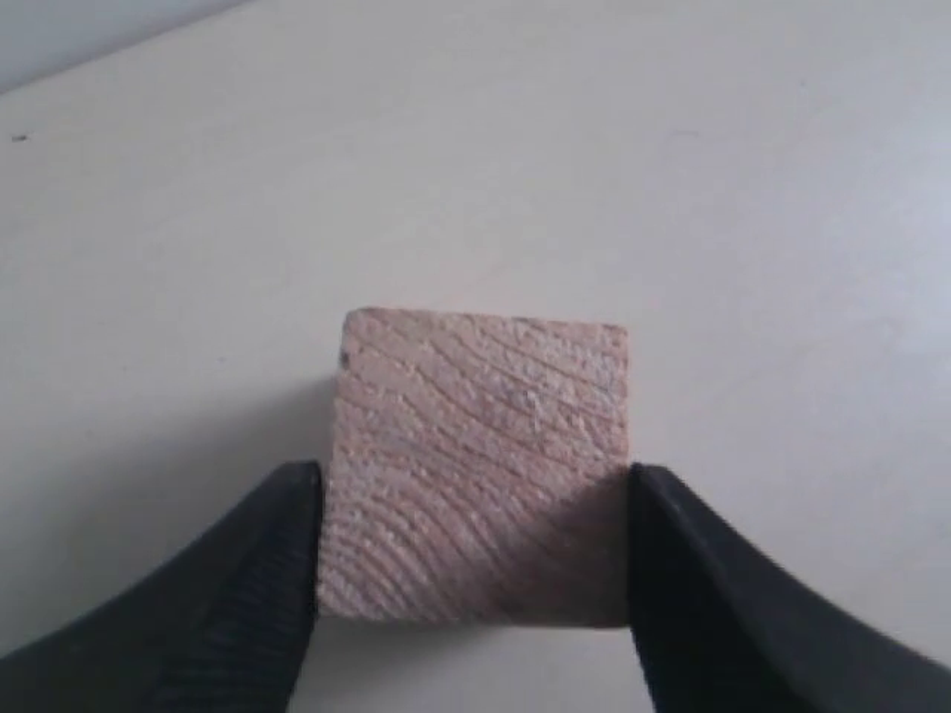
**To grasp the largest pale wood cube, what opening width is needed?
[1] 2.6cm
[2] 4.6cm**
2

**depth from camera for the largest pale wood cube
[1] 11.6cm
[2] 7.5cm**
1

